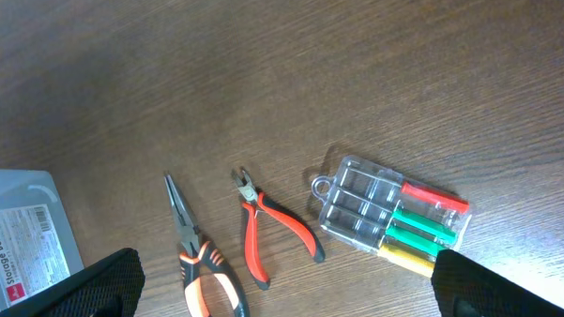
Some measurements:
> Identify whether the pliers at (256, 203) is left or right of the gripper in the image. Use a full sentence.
Aligning the TCP with the pliers at (256, 203) requires a shift to the left.
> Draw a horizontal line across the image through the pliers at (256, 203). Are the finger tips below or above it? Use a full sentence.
The finger tips appear below the pliers at (256, 203) in the image.
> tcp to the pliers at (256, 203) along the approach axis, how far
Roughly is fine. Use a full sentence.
The remaining forward travel before the fingers are even with the pliers at (256, 203) is 166 millimeters.
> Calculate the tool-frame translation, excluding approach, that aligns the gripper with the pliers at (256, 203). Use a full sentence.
The sideways and vertical offset from the gripper's axis to the pliers at (256, 203) is 29 millimeters left and 88 millimeters down.
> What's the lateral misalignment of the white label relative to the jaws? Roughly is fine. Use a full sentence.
Relative to the jaws, the side-to-side position of the white label is 228 millimeters left.
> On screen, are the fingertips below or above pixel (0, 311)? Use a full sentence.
The fingertips appear above pixel (0, 311) in the picture.
